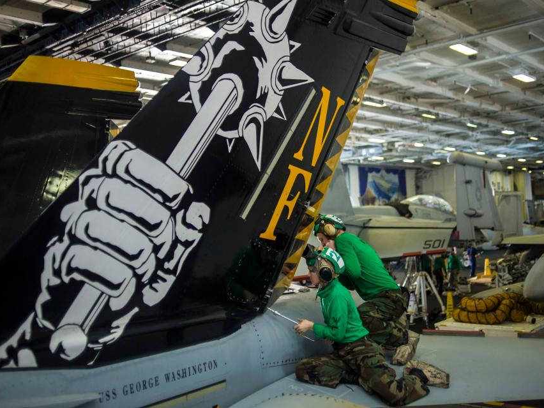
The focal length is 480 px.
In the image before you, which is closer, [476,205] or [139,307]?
[139,307]

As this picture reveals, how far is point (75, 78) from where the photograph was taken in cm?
404

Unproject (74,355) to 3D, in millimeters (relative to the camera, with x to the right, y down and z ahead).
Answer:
(-857, 660, 2121)

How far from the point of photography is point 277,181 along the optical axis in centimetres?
279

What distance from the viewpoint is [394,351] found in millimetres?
3386

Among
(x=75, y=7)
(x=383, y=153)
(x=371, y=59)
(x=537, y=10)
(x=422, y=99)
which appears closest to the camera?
(x=371, y=59)

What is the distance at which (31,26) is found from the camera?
857 cm

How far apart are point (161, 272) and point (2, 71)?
8.85 m

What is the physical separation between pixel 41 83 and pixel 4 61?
6.46 meters

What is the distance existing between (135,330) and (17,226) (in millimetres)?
1867

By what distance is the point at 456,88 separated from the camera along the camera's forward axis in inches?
678

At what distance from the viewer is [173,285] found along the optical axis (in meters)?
2.43

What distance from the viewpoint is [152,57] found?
11.4 m

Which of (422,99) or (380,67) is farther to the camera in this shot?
(422,99)

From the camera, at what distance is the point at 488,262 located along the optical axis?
578 inches

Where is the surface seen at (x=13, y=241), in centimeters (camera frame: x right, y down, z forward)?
(-187, 27, 354)

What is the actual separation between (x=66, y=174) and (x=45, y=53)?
19.0 feet

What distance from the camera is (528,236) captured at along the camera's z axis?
15.0 metres

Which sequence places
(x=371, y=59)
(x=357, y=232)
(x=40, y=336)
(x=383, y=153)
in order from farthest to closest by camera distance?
(x=383, y=153), (x=357, y=232), (x=371, y=59), (x=40, y=336)

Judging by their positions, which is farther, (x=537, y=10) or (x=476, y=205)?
(x=476, y=205)

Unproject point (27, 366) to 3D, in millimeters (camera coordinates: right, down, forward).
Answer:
(-1006, 668, 2019)

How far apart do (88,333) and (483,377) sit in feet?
7.70

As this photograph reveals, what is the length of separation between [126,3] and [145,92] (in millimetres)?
7160
